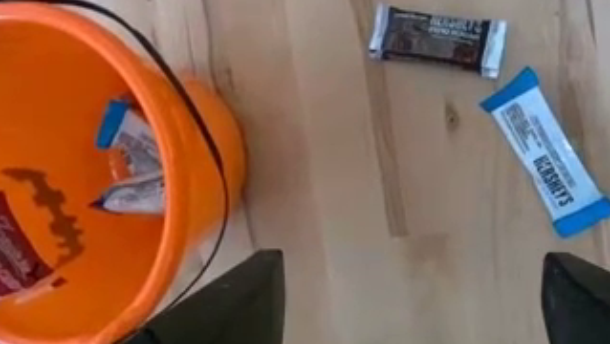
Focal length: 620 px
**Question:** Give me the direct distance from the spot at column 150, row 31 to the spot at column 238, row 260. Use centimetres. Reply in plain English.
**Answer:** The vector from the spot at column 150, row 31 to the spot at column 238, row 260 has a length of 16.3 cm.

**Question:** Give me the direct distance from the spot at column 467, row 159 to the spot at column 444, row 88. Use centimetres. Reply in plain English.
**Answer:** The vector from the spot at column 467, row 159 to the spot at column 444, row 88 has a length of 4.4 cm.

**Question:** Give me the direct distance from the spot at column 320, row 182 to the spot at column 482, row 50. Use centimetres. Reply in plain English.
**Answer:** The vector from the spot at column 320, row 182 to the spot at column 482, row 50 has a length of 12.7 cm.

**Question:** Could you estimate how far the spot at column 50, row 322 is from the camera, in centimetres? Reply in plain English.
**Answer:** From the viewpoint of this photo, the spot at column 50, row 322 is 32.7 cm away.

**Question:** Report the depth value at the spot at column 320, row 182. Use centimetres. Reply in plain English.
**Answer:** The spot at column 320, row 182 has a depth from the camera of 39.1 cm.

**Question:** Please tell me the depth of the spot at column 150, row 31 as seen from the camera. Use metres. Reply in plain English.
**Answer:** The camera is separated from the spot at column 150, row 31 by 0.419 m.

